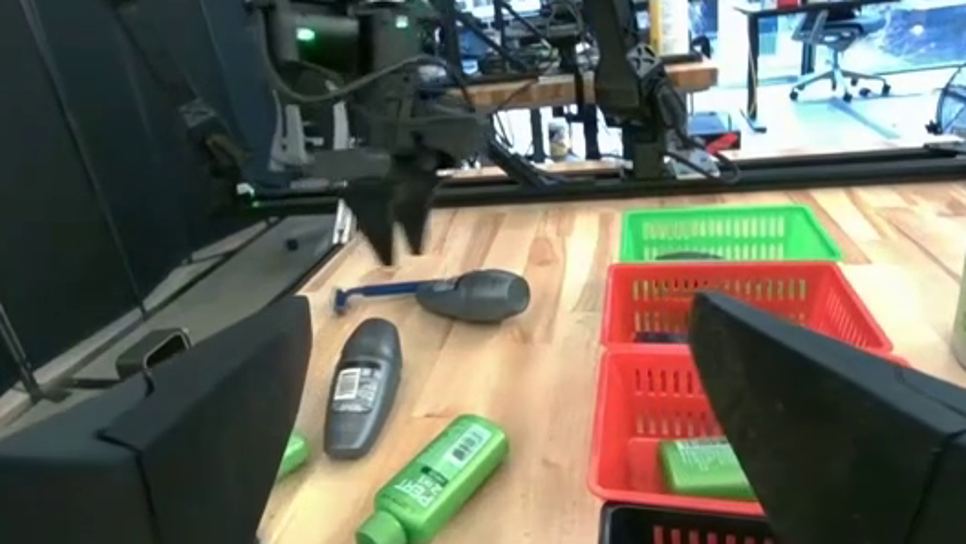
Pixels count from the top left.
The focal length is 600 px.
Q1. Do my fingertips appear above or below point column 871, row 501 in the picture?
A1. The fingertips appear above point column 871, row 501 in the picture.

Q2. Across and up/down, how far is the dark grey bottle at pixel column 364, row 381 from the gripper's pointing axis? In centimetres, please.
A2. You'd move 7.3 centimetres to the left and 18.1 centimetres down.

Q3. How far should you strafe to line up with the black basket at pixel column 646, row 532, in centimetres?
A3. It's 6.7 centimetres to the right.

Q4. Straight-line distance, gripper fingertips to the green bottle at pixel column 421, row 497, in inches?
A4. About 9.2 inches.

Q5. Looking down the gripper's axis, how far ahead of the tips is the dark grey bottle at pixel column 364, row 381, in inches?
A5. The dark grey bottle at pixel column 364, row 381: 9.5 inches.

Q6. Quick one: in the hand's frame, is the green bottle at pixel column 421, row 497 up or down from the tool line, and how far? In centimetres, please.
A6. The TCP, moving up or down in the gripper frame to center on the green bottle at pixel column 421, row 497, needs to go 18.2 centimetres down.

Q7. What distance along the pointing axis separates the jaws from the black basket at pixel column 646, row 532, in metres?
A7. About 0.088 metres along the axis.

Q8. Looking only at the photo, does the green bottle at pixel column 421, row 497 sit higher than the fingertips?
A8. No.

